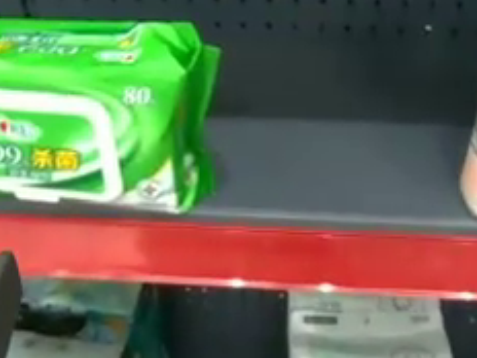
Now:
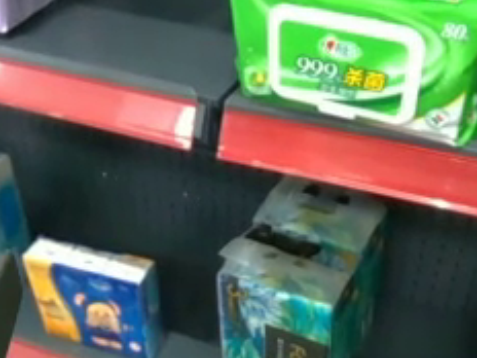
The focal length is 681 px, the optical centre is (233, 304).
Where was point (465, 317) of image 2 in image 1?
[264, 344]
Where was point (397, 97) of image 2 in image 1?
[98, 174]
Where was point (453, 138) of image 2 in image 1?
[174, 206]
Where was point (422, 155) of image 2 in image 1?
[146, 229]
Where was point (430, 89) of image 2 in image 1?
[131, 160]
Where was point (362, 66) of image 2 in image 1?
[48, 146]
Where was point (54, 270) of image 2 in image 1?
out of view
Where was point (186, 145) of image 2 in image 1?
out of view
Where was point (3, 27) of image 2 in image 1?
out of view
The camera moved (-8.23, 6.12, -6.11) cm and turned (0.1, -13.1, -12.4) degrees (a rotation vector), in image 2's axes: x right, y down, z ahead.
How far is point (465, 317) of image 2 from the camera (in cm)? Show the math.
Match in image 1: (264, 344)
Lens distortion: small
Without the rotation = (264, 344) rotated by (-0.1, 13.1, 12.4) degrees = (413, 370)
Parallax in y = 370 - 317 = 53 px
Pixels from centre = 370 - 304 = 66 px
Depth = (focal length · move down - pixels from centre · move ahead) / parallax = (681 · 6.12 - 66 · (-6.11)) / 53 = (4167.72 - (-403.26)) / 53 = 4570.98 / 53 = 86.2 cm
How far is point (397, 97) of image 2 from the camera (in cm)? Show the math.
Match in image 1: (98, 174)
Lens distortion: small
Without the rotation = (98, 174) rotated by (-0.1, 13.1, 12.4) degrees = (285, 168)
Parallax in x = 285 - 397 = -112 px
Pixels from centre = 285 - 233 = 52 px
Depth = (focal length · move right - pixels from centre · move ahead) / parallax = (681 · (-8.23) - 52 · (-6.11)) / (-112) = (-5604.63 - (-317.72)) / (-112) = -5286.91 / (-112) = 47.2 cm
